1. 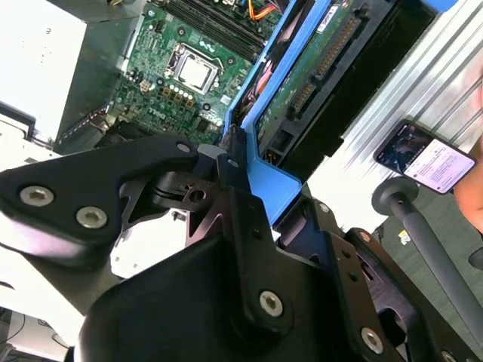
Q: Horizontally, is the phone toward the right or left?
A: right
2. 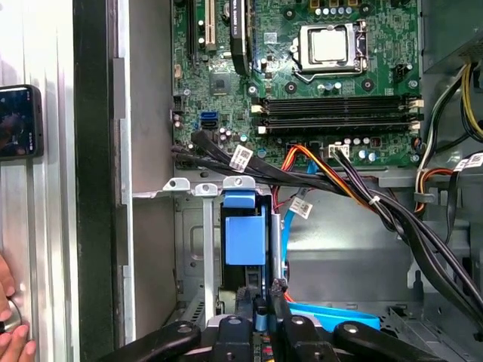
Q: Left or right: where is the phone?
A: left
